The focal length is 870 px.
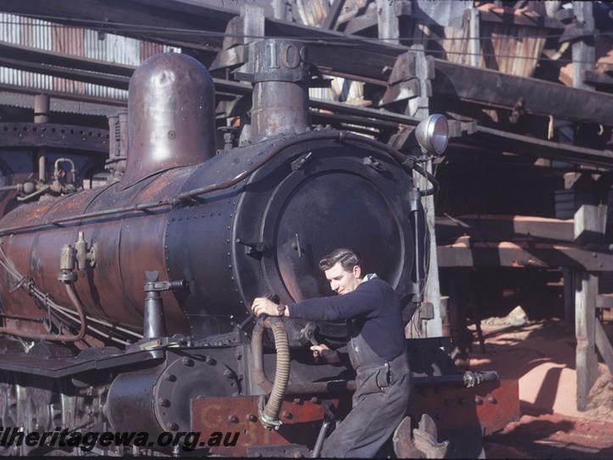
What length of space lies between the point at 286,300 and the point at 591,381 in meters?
6.44

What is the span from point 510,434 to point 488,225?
118 inches

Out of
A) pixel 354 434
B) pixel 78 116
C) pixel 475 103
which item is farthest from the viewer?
pixel 78 116

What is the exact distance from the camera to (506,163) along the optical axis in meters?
11.6

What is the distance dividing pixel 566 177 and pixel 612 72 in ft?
8.97

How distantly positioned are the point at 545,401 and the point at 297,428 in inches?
262

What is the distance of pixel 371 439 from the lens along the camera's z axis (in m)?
4.66

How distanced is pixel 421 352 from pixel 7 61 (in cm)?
485

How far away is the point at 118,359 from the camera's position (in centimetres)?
506

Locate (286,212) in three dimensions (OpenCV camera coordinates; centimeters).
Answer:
(-12, -10, 517)

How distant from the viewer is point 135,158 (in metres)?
6.90

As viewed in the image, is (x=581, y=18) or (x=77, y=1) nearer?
(x=77, y=1)

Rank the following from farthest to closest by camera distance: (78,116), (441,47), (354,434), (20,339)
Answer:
(78,116), (441,47), (20,339), (354,434)

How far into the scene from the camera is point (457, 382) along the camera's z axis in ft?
17.4

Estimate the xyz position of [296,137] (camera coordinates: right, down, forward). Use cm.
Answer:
(-6, -56, 527)

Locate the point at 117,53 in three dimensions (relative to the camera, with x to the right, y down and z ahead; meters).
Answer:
(-4.23, -3.95, 19.51)

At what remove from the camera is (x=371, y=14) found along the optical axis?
11540mm

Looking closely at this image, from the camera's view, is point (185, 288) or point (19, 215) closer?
point (185, 288)

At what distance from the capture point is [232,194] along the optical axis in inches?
200

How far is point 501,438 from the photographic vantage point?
314 inches

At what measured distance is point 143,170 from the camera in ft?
22.2

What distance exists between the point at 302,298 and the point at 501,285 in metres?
9.98

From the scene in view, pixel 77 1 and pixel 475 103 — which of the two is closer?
pixel 77 1
